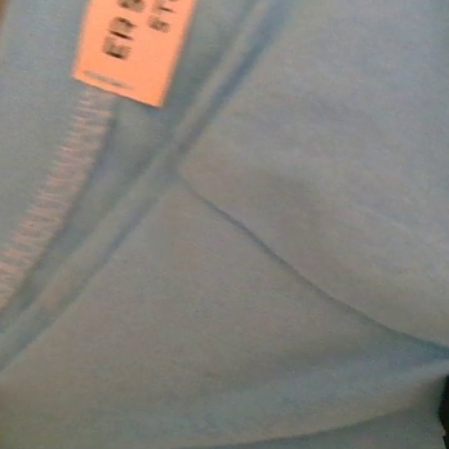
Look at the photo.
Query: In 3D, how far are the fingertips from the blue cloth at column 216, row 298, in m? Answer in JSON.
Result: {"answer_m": 0.019}
